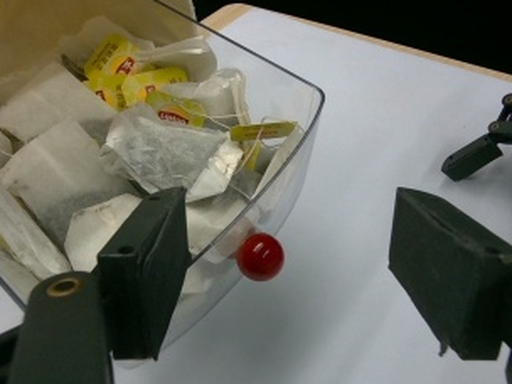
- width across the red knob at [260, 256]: 0.017 metres
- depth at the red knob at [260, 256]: 0.128 metres
